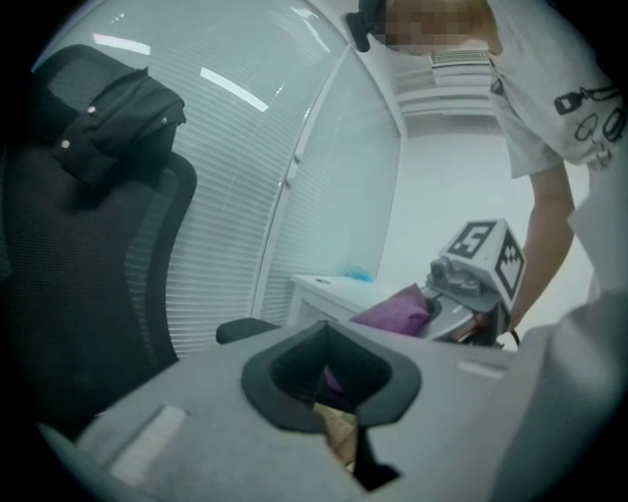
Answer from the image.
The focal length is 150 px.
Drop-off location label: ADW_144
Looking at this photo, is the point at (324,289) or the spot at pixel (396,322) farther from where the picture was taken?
The point at (324,289).
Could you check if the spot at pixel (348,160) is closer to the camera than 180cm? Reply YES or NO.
YES.
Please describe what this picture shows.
A fisheye view of an office-like room shows a dark mesh chair with a black garment over it, glass panels with blinds, and a person in a white printed T-shirt reaching down beside a device with black-and-white tags.
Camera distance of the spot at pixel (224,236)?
~40.7cm.
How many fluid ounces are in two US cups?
16 fluid ounces
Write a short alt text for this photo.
Wide-angle view of a person in a white T-shirt next to a tagged device in a room with glass walls and a mesh chair.
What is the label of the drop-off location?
ADW_144
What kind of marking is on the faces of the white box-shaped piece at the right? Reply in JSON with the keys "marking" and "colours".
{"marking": "square fiducial-style tag patterns", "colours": ["black", "white"]}
